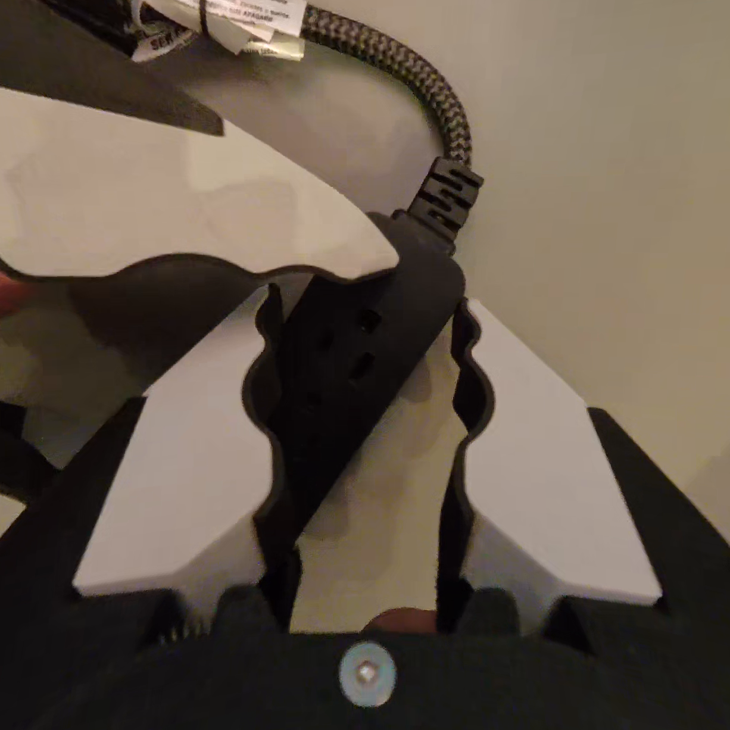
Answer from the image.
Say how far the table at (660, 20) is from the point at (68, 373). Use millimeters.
They're about 219 mm apart.

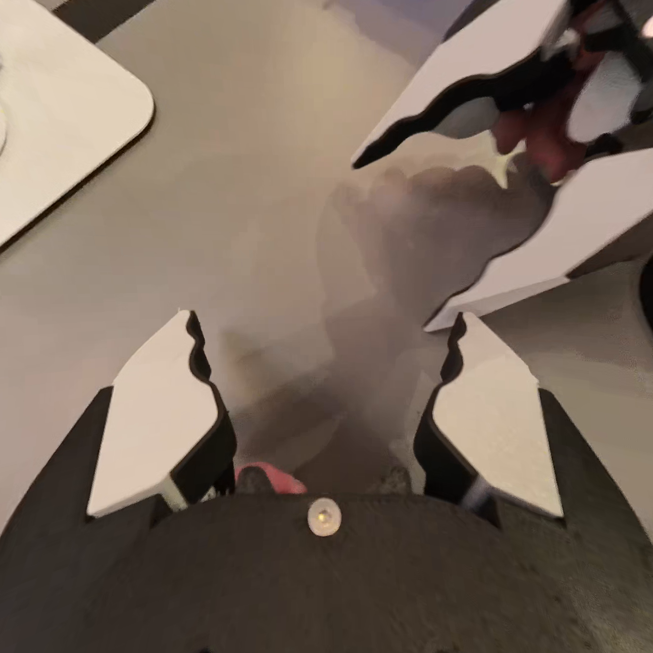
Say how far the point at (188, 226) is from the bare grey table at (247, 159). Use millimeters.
They're about 59 mm apart.

